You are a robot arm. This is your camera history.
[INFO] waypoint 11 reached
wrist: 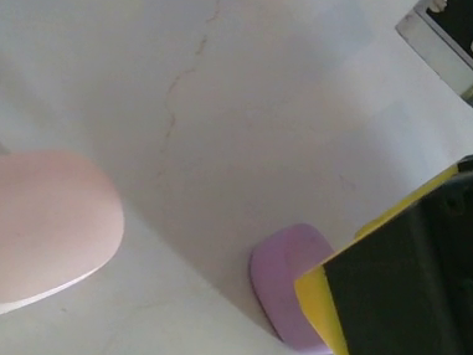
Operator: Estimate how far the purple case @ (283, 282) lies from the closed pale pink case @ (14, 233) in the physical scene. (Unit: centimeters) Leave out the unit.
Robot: 11.3
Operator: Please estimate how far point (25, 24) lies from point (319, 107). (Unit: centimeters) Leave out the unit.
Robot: 19.2
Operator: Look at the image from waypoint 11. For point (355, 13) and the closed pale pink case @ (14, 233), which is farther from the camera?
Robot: point (355, 13)
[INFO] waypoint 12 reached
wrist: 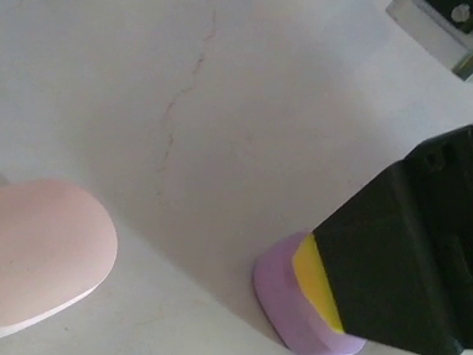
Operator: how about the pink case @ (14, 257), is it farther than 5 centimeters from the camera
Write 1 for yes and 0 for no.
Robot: 1
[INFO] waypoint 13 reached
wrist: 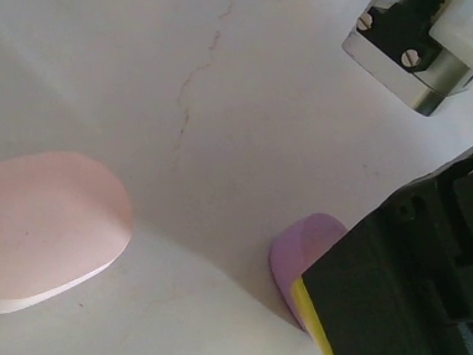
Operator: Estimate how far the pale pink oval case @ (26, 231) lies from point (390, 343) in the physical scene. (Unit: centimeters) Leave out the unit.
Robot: 11.4
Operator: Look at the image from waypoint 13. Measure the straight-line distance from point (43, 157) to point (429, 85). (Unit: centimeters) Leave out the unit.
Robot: 12.2
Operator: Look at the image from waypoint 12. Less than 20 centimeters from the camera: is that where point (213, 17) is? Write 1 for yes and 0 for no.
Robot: 0
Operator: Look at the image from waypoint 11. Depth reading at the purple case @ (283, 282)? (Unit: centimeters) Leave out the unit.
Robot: 20.3
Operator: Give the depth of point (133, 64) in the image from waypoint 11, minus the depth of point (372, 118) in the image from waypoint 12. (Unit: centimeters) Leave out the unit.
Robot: -14.7
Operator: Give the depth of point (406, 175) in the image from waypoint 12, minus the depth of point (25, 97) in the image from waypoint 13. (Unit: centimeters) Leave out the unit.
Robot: -3.9
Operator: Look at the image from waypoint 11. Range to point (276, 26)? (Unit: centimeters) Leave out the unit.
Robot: 33.1
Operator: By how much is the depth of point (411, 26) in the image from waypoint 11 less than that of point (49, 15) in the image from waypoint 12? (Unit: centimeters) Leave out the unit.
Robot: 5.4
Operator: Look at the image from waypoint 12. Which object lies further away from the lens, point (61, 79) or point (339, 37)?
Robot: point (339, 37)
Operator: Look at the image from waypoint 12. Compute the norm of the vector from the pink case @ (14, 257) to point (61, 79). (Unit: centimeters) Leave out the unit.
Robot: 9.8
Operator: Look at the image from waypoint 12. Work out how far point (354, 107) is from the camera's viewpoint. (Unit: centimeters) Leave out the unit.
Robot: 35.9
